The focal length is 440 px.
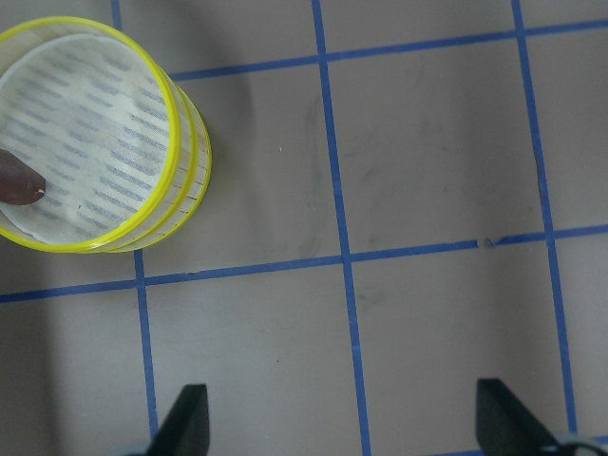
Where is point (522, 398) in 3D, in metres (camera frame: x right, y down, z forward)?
(0.246, 0.201, 0.506)

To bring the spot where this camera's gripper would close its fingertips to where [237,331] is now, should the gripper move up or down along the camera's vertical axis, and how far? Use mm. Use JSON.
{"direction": "down", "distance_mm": 64}

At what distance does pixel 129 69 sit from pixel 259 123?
151 mm

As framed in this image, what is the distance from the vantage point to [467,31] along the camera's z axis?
52.0 cm

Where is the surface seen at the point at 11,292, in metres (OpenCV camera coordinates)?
(-0.356, 0.080, 0.522)

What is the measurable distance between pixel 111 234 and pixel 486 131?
0.42 meters

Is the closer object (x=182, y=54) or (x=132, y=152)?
(x=132, y=152)

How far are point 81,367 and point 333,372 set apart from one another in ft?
0.98

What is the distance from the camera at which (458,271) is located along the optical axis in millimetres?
512

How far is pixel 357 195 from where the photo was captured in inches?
20.37

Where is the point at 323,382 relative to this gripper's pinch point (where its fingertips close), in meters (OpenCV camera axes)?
(0.005, 0.123, 0.351)

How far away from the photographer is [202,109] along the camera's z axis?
524 mm

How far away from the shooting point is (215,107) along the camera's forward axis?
0.52 meters

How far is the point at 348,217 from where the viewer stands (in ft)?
1.70

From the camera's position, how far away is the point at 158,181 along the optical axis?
0.40 metres

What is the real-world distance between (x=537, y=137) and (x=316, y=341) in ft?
1.16

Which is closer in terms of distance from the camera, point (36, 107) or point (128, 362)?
point (36, 107)

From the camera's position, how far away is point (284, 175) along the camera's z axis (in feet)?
1.71

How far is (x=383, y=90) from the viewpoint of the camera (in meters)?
0.52

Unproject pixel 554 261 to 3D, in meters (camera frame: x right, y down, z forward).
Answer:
(0.285, 0.043, 0.510)

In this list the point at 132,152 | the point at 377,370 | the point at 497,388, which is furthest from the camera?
the point at 377,370

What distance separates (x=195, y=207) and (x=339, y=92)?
8.56 inches

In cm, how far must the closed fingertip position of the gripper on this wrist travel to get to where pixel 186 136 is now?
33.9

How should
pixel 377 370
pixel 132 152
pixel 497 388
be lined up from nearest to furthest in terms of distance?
1. pixel 497 388
2. pixel 132 152
3. pixel 377 370

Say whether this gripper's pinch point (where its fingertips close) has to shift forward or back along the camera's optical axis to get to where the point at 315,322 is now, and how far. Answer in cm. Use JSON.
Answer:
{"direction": "forward", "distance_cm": 35.4}

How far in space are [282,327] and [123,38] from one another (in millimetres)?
341
